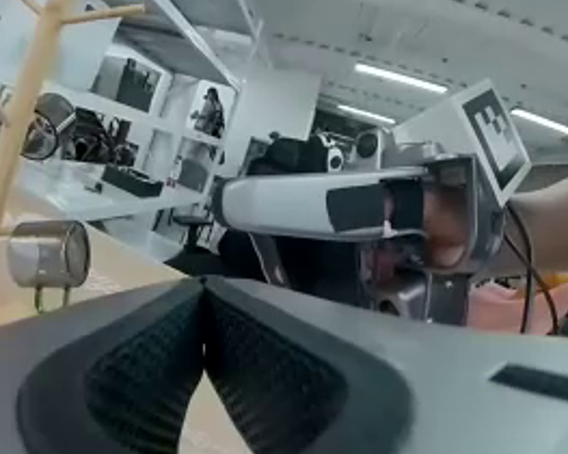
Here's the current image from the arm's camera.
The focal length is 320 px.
Operator: distance from camera to the pale wooden mug tree @ (11, 139)?
(1) 83.7 centimeters
(2) 18.6 centimeters
(3) 39.4 centimeters
(4) 177.4 centimeters
Robot: 2
Operator: Let me know the depth of point (115, 323).
(1) 4.9 centimeters
(2) 3.0 centimeters
(3) 8.0 centimeters
Robot: 3
Operator: How far off is the cup @ (44, 258) from the pale wooden mug tree @ (11, 139)?
(1) 48.8 centimeters
(2) 16.5 centimeters
(3) 28.4 centimeters
(4) 9.6 centimeters
Robot: 4
